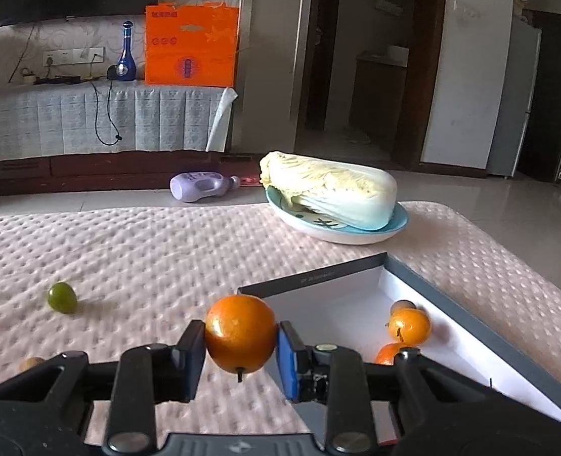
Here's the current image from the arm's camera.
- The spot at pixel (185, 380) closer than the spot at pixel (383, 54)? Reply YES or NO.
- YES
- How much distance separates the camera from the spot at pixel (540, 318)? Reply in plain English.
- Around 0.37 meters.
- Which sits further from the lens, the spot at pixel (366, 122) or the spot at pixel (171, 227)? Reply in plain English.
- The more distant is the spot at pixel (366, 122).
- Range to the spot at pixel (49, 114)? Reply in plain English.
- Roughly 1.41 meters.
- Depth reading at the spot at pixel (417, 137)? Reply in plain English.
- About 2.62 meters from the camera.
